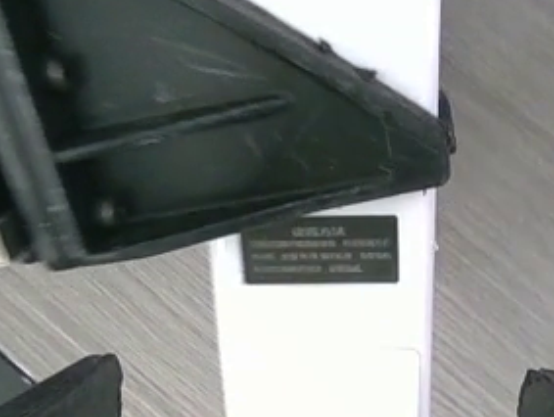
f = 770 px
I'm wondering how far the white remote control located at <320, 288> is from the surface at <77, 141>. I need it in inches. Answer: Roughly 2.5 inches in a straight line.
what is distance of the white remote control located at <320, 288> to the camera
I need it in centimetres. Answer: 18.0 centimetres.
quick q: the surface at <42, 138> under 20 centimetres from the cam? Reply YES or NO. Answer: YES.
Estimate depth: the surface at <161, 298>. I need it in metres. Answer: Roughly 0.346 metres from the viewpoint.
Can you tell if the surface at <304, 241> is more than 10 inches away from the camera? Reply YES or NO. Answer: NO.
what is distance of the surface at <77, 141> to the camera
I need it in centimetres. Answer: Approximately 15.9 centimetres.
